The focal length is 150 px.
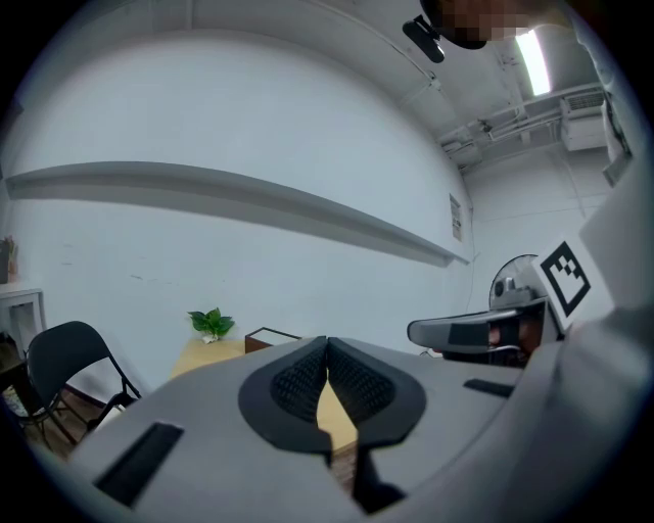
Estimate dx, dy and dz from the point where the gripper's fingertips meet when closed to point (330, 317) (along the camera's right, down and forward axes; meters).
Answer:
(0.017, 0.298, 0.835)

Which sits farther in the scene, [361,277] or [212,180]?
[361,277]

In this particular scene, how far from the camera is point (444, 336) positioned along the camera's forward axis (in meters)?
0.120

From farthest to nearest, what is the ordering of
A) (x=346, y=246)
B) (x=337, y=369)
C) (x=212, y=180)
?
(x=346, y=246)
(x=212, y=180)
(x=337, y=369)

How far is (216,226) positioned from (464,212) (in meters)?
3.057

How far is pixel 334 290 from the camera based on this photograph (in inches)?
37.91

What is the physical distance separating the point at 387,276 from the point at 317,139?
108.1cm

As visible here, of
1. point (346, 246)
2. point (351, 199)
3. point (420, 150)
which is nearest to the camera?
point (351, 199)

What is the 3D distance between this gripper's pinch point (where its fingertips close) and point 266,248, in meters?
0.753

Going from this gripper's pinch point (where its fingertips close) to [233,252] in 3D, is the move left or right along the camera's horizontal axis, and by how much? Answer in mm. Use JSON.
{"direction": "left", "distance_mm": 471}

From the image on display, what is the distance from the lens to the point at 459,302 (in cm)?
205.9

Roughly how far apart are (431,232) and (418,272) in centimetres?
41.3

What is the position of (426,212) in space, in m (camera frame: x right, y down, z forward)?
(0.920, -0.451, 1.245)

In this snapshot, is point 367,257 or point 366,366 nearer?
point 366,366

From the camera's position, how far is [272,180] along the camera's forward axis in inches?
24.94

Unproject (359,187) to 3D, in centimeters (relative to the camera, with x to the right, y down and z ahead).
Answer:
(19.6, -44.9, 86.8)

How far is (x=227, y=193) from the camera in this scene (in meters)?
0.683

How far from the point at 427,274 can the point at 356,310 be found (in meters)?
1.035

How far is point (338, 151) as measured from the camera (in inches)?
31.98

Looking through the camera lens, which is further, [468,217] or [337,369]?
[468,217]

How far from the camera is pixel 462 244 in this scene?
1.741 m

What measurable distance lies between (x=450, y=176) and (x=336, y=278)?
91.68 inches

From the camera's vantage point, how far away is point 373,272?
112.3 centimetres

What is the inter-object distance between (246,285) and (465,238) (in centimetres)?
274.3

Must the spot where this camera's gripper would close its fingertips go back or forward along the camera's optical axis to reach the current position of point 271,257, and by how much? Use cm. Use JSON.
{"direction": "forward", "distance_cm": 67.9}

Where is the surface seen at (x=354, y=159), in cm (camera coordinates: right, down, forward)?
(17.3, -64.5, 86.4)

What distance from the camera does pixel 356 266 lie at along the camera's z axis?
1.047 metres
